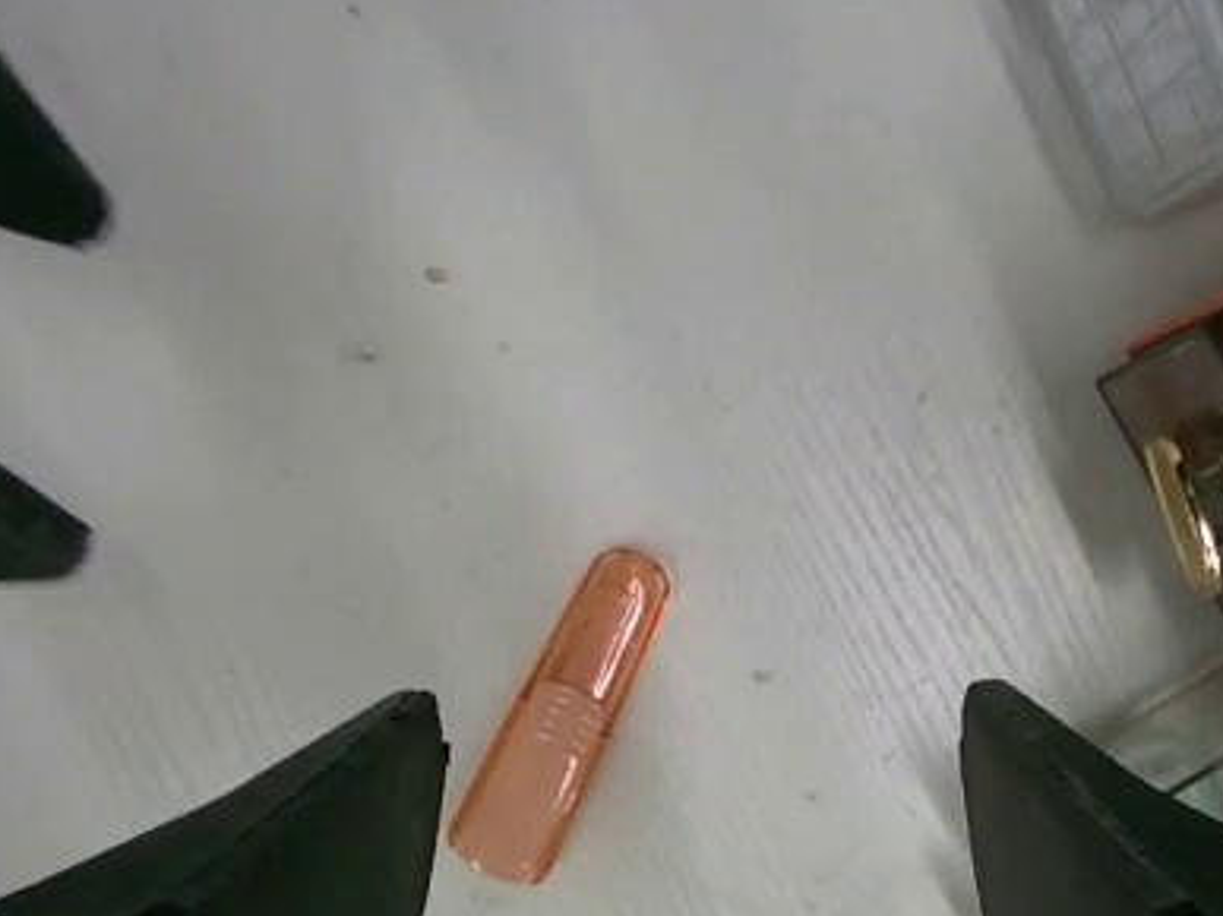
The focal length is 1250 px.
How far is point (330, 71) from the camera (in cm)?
31.1
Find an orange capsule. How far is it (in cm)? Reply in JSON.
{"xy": [510, 825], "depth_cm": 29.8}
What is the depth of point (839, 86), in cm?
32.1
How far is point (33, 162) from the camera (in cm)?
22.2
